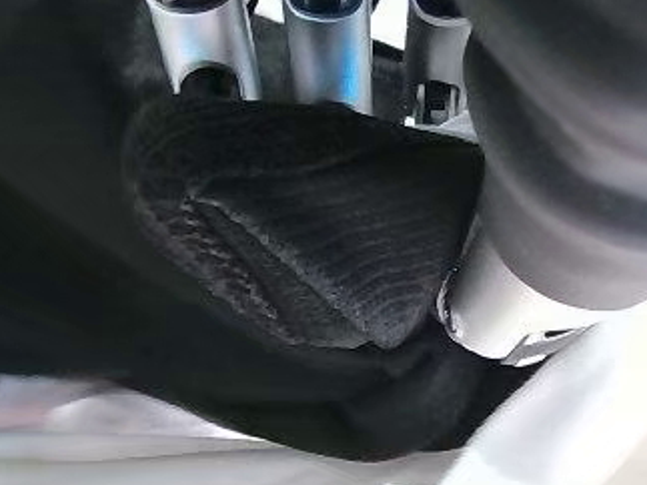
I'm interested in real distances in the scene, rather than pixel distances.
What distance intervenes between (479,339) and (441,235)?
0.024 meters

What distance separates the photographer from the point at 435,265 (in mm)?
80

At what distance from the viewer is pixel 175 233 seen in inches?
3.11

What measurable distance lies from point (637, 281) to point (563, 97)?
30mm

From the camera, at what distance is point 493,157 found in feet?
0.231

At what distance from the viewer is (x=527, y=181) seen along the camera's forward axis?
0.067 metres

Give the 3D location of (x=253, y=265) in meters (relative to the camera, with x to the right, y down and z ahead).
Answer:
(-0.008, 0.003, 0.078)

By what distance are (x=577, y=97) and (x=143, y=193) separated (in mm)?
51

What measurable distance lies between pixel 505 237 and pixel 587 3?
0.105ft

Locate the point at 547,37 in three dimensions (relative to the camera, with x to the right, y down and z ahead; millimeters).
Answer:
(20, -18, 54)

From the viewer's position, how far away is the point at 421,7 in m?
0.107

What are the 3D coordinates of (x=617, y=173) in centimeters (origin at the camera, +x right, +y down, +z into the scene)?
(2.9, -0.7, 5.9)

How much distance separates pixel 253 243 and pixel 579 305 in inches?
1.64

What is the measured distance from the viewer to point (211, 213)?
0.077m

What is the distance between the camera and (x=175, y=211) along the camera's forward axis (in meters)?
0.077

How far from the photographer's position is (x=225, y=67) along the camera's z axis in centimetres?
13.1

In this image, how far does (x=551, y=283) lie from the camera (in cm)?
7.6
